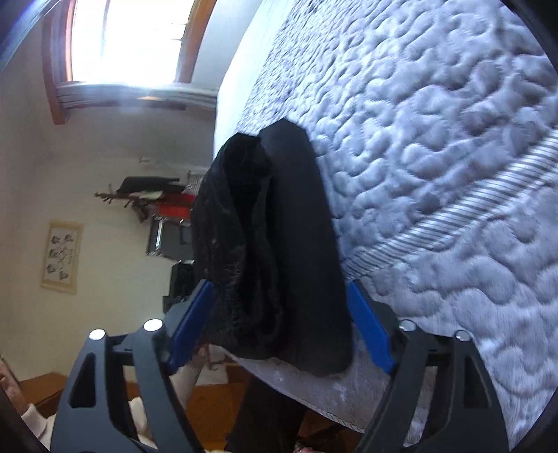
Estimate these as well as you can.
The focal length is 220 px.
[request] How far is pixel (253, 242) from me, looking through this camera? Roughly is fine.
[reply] I'd estimate 16 cm.
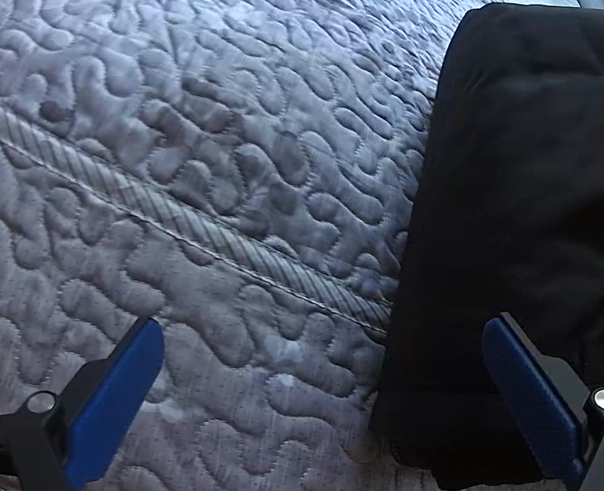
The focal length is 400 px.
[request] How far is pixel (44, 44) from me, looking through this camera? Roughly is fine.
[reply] I'd estimate 17 cm.
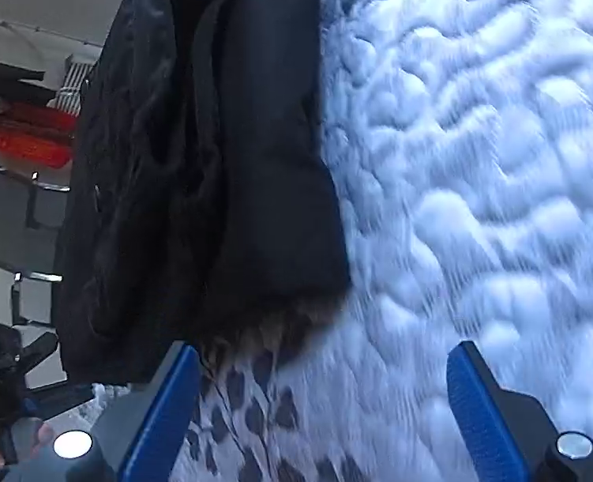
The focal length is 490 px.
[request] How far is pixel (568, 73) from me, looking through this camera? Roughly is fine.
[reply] I'd estimate 12 cm.
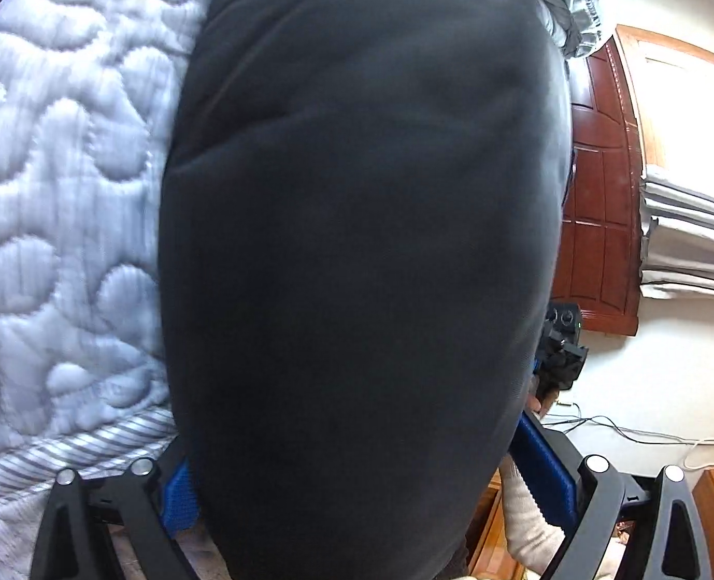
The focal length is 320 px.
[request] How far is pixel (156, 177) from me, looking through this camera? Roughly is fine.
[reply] I'd estimate 7 cm.
